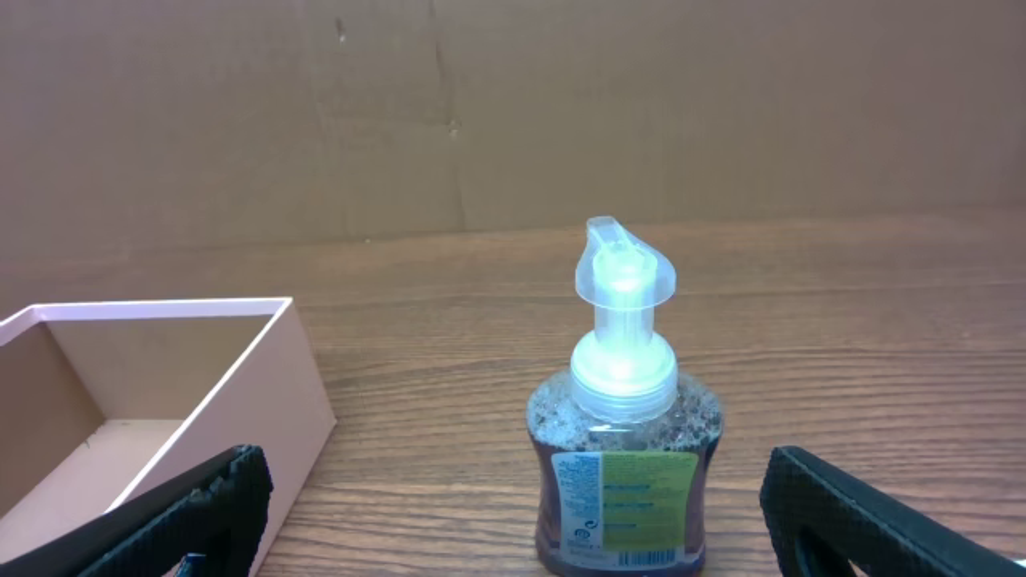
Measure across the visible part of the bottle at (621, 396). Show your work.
Real span ≈ 7.5 cm
Edge pixels: (531, 396), (715, 396)
Span in the image = 715 - 531 = 184 px
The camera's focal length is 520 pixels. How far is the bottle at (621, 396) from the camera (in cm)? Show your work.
Depth = focal length × real span / span in the image = 520 × 7.5 / 184 = 21.2 cm
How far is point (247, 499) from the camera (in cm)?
9.0
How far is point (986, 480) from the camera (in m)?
0.28
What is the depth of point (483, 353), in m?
0.42
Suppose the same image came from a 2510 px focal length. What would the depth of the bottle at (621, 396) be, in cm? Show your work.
Depth = focal length × real span / span in the image = 2510 × 7.5 / 184 = 102.3 cm
